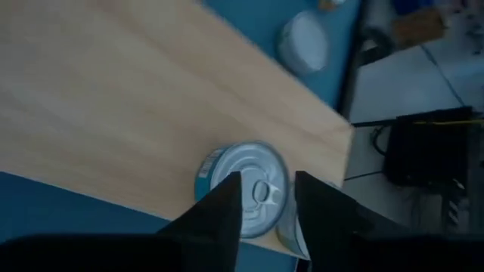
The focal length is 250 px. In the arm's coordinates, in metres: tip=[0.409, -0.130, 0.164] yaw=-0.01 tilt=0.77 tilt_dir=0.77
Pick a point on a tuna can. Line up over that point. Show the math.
Tuna can: pixel (251, 158)
Spot straight below the gripper: (173, 177)
Offset right in the image ≈ 0.060 m
Offset up in the image ≈ 0.018 m
Image right, in the arm's axes = (cos(yaw), sin(yaw)) = (cos(-0.01), sin(-0.01)) = (1.000, -0.010)
Image up, in the arm's axes = (-sin(yaw), cos(yaw)) = (0.010, 1.000)
Move = offset right × image right + offset up × image up = 0.060 × (1.000, -0.010) + 0.018 × (0.010, 1.000) = (0.060, 0.017) m
Goal = tip + move = (0.409, -0.130) + (0.060, 0.017) = (0.469, -0.113) m
Length of the move = √(0.060² + 0.017²) = 0.062 m
Lined up to begin with (within 0.02 m)? 0.062 ≥ 0.02, so no
